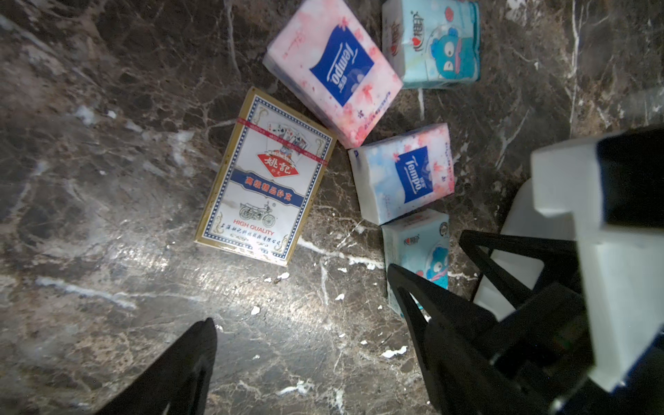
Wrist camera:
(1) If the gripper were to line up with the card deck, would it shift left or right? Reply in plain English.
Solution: The side of the gripper that the card deck is on is the left.
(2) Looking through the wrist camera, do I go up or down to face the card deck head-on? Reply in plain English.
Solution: Going by the hand-eye camera, the hand must shift toward the card deck up.
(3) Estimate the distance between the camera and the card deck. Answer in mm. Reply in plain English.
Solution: The camera sees the card deck at a depth of 139 millimeters.
